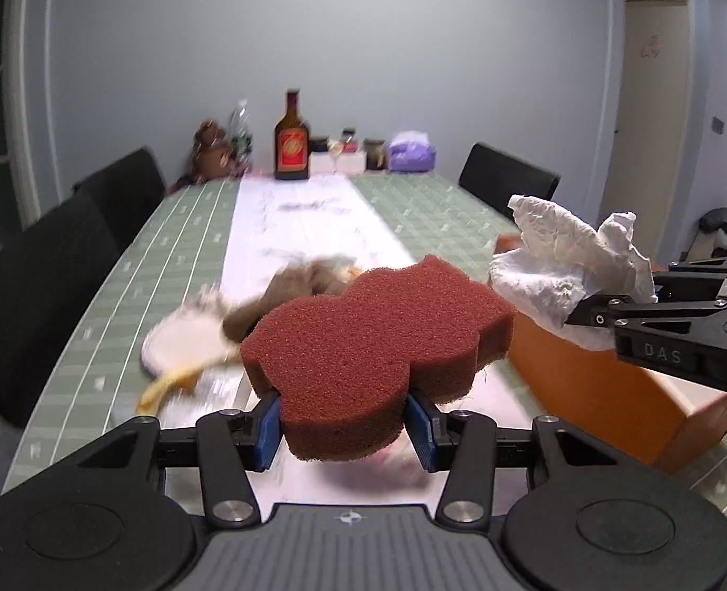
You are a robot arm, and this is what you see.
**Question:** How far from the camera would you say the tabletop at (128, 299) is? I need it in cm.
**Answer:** 48.0 centimetres

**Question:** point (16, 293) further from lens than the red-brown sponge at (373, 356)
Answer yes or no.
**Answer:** yes

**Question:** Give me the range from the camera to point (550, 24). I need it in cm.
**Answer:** 107.9 centimetres

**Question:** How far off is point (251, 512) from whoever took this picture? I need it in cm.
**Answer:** 6.0 centimetres

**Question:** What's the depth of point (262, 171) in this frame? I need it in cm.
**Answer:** 112.5 centimetres

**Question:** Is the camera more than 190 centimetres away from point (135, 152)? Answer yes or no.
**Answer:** no

